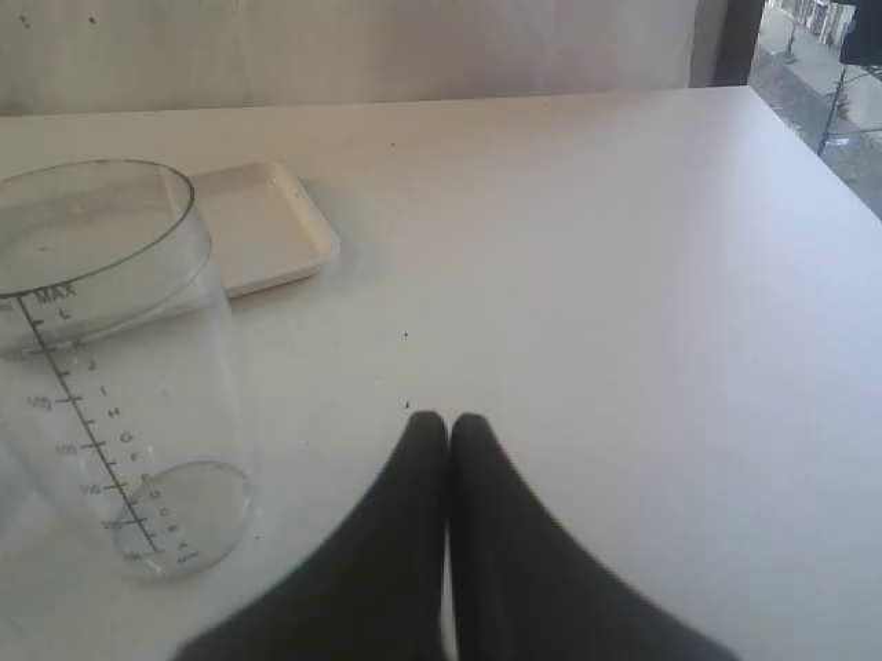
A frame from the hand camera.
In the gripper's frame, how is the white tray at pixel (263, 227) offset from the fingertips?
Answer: Left: 13.1 cm, then down: 5.6 cm, then forward: 40.6 cm.
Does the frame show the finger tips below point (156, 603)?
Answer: No.
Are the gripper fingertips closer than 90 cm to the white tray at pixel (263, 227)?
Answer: Yes.
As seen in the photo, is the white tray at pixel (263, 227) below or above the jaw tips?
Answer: Above.
